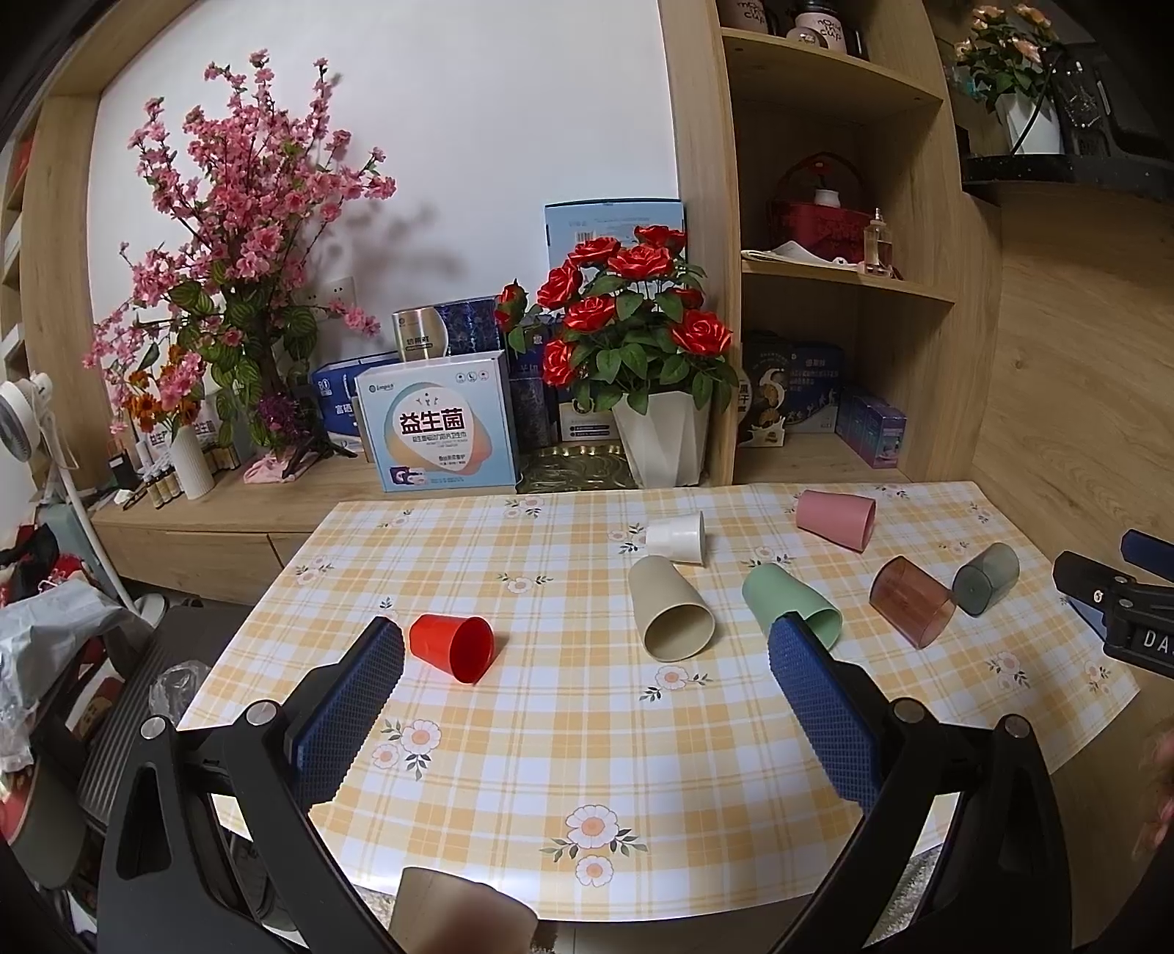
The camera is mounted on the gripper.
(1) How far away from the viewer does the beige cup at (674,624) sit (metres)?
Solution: 0.444 metres
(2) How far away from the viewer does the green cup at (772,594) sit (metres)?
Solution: 0.407 metres
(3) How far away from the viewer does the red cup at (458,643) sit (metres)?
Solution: 0.406 metres
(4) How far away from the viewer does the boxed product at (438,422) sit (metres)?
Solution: 0.760 metres
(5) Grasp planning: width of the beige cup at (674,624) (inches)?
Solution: 2.5 inches
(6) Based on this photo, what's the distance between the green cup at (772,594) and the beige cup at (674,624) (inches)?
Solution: 4.1 inches
